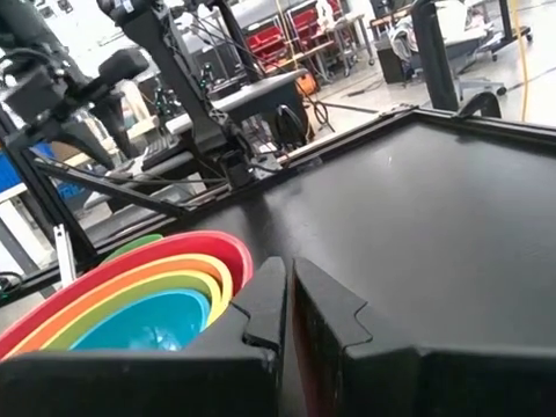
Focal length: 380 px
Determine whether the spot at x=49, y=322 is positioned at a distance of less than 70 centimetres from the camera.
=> Yep.
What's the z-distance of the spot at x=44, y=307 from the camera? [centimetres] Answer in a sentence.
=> Looking through the camera, the spot at x=44, y=307 is about 31.1 centimetres away.
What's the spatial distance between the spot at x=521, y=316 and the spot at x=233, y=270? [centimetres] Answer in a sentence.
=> Measured in 3D, the distance from the spot at x=521, y=316 to the spot at x=233, y=270 is 19.6 centimetres.
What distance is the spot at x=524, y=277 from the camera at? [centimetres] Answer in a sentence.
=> The scene depth at the spot at x=524, y=277 is 29.1 centimetres.
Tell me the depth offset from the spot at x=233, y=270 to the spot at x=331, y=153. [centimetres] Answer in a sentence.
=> The camera's distance to the spot at x=331, y=153 is greater than its distance to the spot at x=233, y=270 by 40.3 centimetres.
